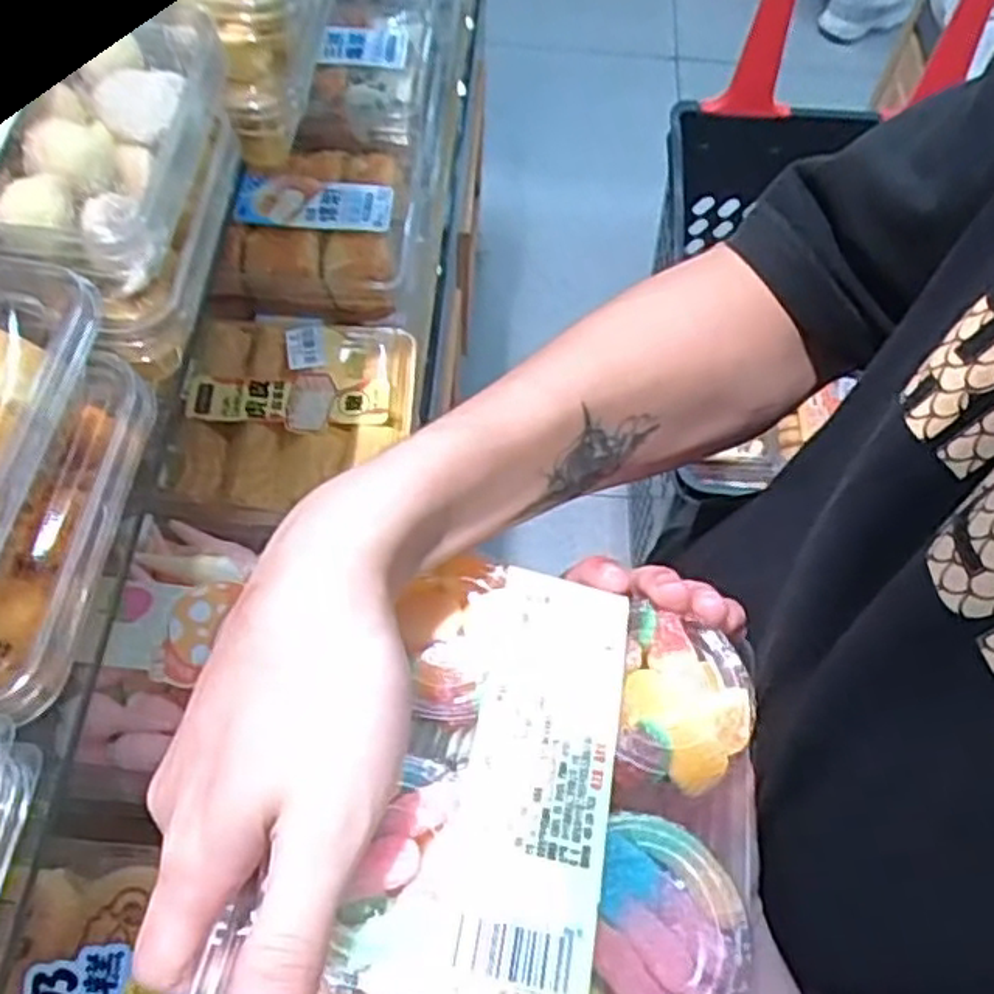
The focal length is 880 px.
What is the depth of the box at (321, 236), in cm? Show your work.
Opposite edges: (226, 236), (401, 237)
Real size ≈ 16.4 cm
Size in pixels = √((401 − 226)² + (237 − 236)²) = 175 px
Distance from the camera = focal length × real size / size in pixels = 880 × 16.4 / 175 = 82.5 cm
